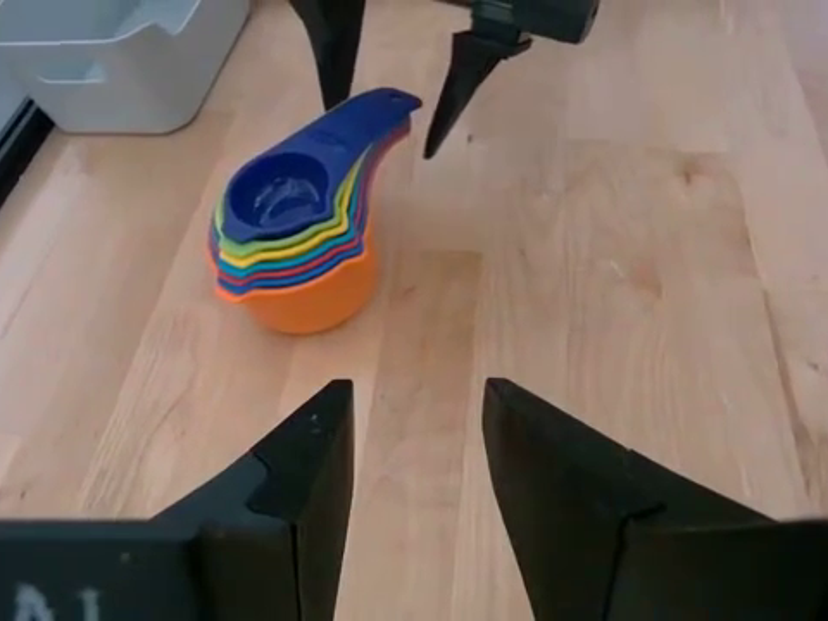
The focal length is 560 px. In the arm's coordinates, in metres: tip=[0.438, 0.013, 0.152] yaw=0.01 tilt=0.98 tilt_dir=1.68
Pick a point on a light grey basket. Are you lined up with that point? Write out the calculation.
Light grey basket: at (116, 61)
Going straight down, the gripper lands at: (446, 573)
Offset right in the image ~ -0.189 m
Offset up in the image ~ 0.298 m
Image right, in the arm's axes = (cos(yaw), sin(yaw)) = (cos(0.01), sin(0.01)) = (1.000, 0.010)
Image up, in the arm's axes = (-sin(yaw), cos(yaw)) = (-0.010, 1.000)
Move = offset right * image right + offset up * image up = -0.189 * (1.000, 0.010) + 0.298 * (-0.010, 1.000) = (-0.192, 0.296) m
Target = tip + move = (0.438, 0.013) + (-0.192, 0.296) = (0.246, 0.309) m
Distance to move = sqrt((-0.192)**2 + 0.296**2) = 0.353 m
Lined up (within 0.02 m)? 0.353 >= 0.02, so no
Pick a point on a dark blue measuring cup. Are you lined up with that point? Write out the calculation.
Dark blue measuring cup: at (282, 190)
Going straight down, the gripper lands at: (446, 573)
Offset right in the image ~ -0.067 m
Offset up in the image ~ 0.168 m
Image right, in the arm's axes = (cos(yaw), sin(yaw)) = (cos(0.01), sin(0.01)) = (1.000, 0.010)
Image up, in the arm's axes = (-sin(yaw), cos(yaw)) = (-0.010, 1.000)
Move = offset right * image right + offset up * image up = -0.067 * (1.000, 0.010) + 0.168 * (-0.010, 1.000) = (-0.069, 0.167) m
Target = tip + move = (0.438, 0.013) + (-0.069, 0.167) = (0.369, 0.180) m
Distance to move = sqrt((-0.069)**2 + 0.167**2) = 0.181 m
Lined up (within 0.02 m)? 0.181 >= 0.02, so no
